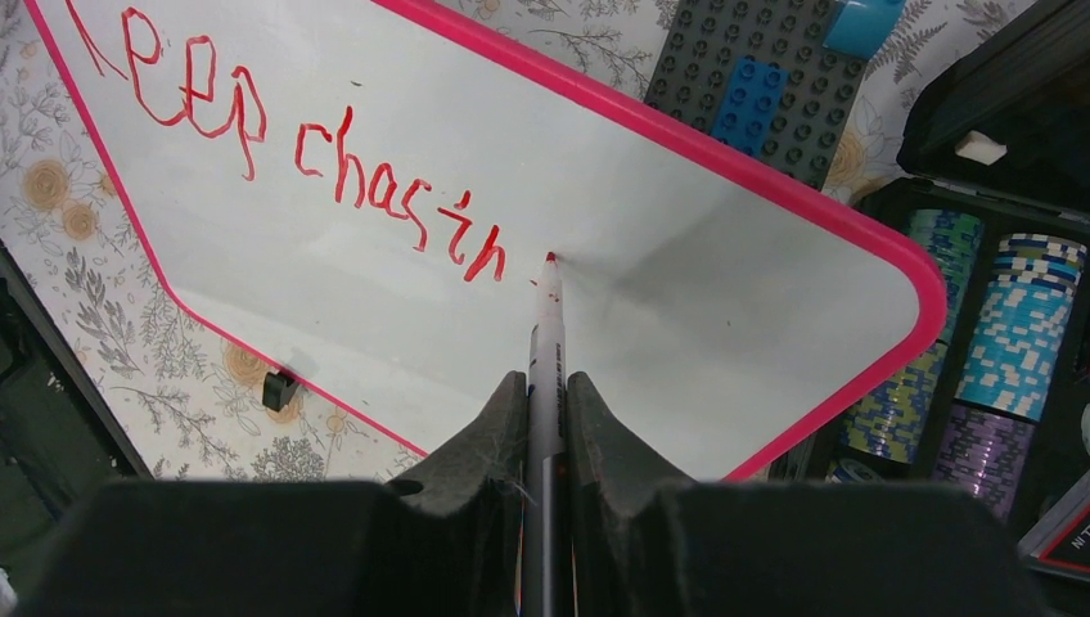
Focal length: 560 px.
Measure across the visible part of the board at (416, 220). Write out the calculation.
True size: about 34.7 cm
Edges: (43, 34), (821, 423)
Size in the image = sqrt((821 - 43)^2 + (423 - 34)^2) = 870 px
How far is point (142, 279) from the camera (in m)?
0.41
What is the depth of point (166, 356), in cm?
40.9
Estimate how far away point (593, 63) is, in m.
0.38
